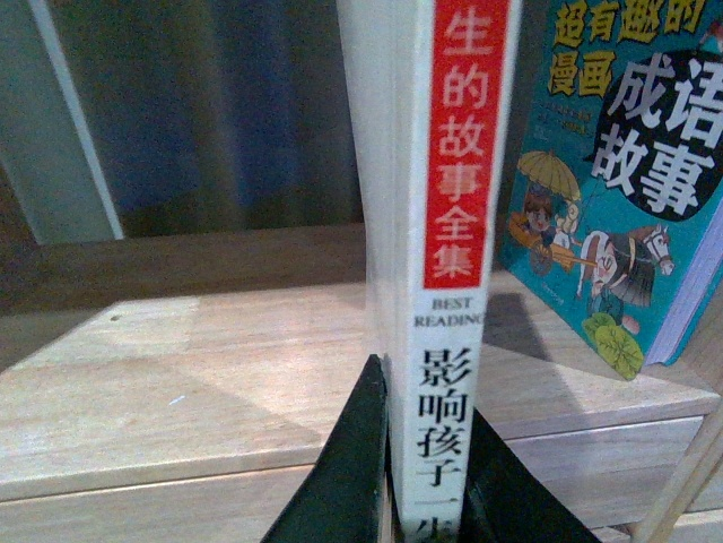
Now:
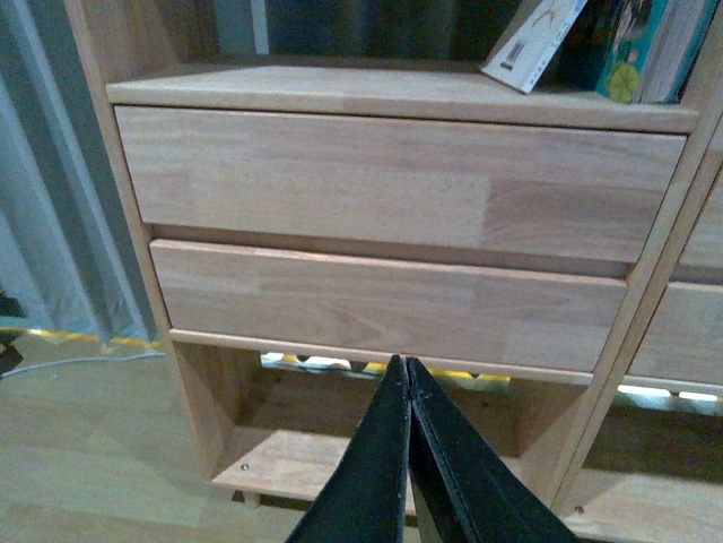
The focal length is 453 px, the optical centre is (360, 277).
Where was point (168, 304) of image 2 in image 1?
out of view
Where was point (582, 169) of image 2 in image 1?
[583, 463]
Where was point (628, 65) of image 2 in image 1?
[624, 331]
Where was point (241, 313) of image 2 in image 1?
out of view
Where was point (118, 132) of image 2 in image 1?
out of view
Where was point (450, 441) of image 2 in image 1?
on the gripper
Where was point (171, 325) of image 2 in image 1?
out of view
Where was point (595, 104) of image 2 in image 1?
[592, 388]
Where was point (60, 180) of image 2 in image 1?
out of view
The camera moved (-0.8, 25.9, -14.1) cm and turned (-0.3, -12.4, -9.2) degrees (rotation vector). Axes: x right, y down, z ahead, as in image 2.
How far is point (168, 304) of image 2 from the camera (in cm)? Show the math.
Match in image 1: out of view, so can't triangulate
Depth ~ 58.3 cm
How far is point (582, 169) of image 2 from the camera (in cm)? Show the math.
Match in image 1: (583, 463)
Lens distortion: small
Corrected for the turn = (583, 463) rotated by (0.3, 12.4, 9.2) degrees = (681, 532)
Parallax in y = 532 - 169 = 363 px
Pixels from centre = 532 - 277 = 255 px
Depth = (focal length * move down - pixels from centre * move ahead) / parallax = (453 * 25.9 - 255 * (-14.1)) / 363 = (11732.7 - (-3595.5)) / 363 = 15328.2 / 363 = 42.2 cm
